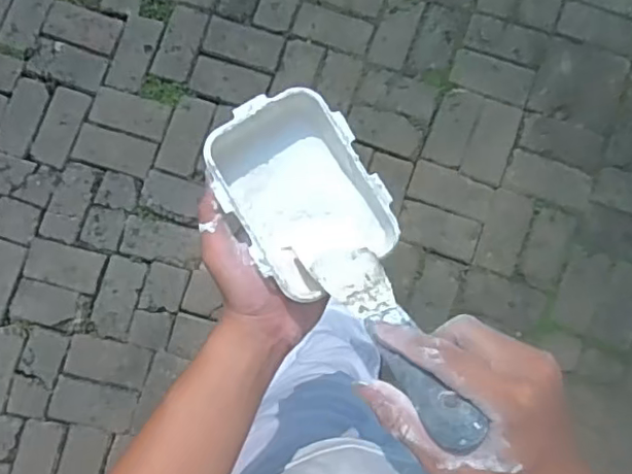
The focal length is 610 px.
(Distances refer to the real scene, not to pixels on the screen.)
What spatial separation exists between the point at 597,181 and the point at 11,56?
4.886 feet

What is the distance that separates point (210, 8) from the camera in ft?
5.081

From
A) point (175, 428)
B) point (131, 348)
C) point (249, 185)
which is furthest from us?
point (131, 348)

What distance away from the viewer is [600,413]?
4.547 ft

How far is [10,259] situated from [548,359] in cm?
144.2

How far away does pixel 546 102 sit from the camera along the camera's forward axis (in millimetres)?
1505

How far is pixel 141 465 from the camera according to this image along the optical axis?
1.256 ft

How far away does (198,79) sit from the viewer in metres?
1.533

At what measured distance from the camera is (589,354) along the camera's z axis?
1.404 m

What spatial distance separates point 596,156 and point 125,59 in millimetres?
1196

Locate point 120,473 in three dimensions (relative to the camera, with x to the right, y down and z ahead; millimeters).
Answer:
(-122, 148, 382)

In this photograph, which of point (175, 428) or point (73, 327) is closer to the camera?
point (175, 428)

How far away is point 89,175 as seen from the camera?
1.510m

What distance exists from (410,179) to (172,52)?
0.680 meters

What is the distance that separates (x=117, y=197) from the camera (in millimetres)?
1501

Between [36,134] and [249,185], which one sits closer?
[249,185]

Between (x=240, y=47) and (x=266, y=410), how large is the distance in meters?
1.092

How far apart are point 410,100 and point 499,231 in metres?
0.389

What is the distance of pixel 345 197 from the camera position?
18.17 inches

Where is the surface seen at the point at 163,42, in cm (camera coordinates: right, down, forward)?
(-38.8, -49.2, 154.5)

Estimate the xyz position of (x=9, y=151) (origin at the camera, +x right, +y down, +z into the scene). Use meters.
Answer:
(-0.760, -0.211, 1.512)

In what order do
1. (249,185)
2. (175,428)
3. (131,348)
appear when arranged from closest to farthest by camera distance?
(175,428) → (249,185) → (131,348)

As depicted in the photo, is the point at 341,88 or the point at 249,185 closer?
the point at 249,185
